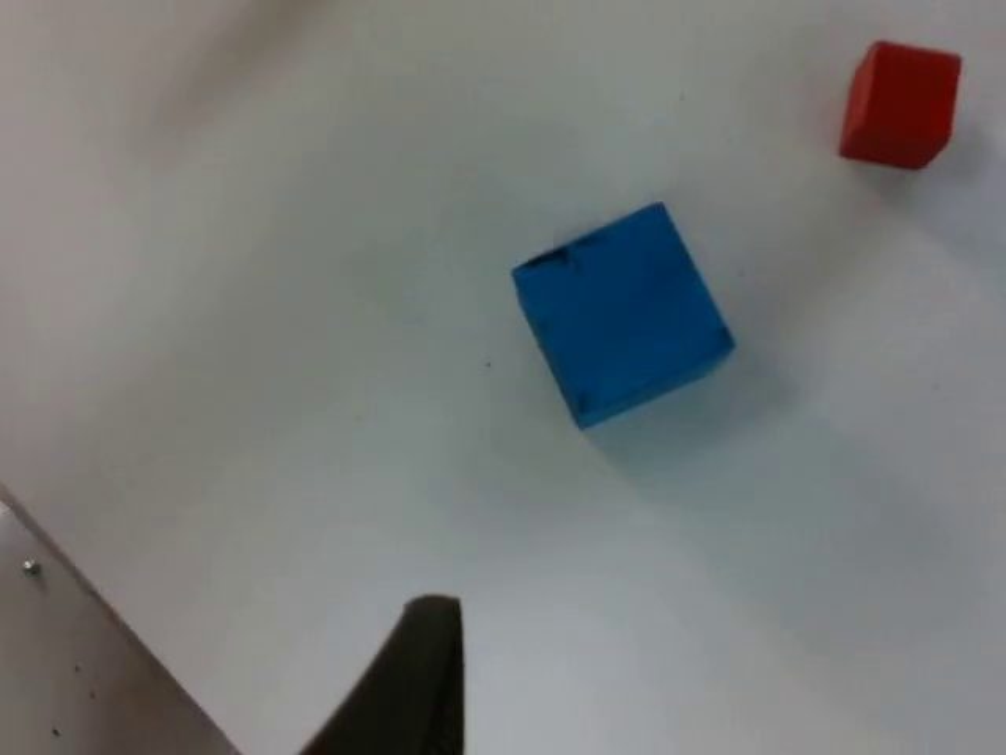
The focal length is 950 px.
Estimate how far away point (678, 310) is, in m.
0.275
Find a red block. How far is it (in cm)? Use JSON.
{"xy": [899, 103], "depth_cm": 30.1}
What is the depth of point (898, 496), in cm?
31.1
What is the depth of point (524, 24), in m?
0.344
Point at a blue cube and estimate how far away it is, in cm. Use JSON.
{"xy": [621, 313], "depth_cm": 27.6}
